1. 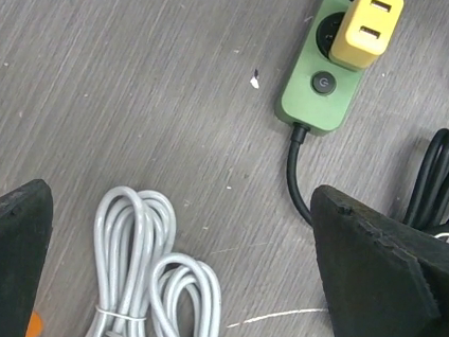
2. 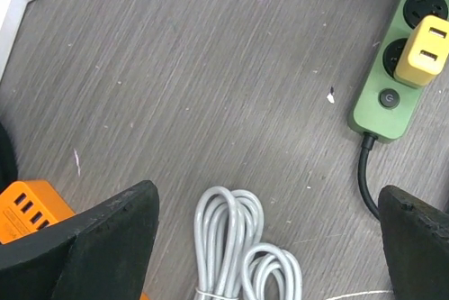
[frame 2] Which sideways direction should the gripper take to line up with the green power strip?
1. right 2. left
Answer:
1
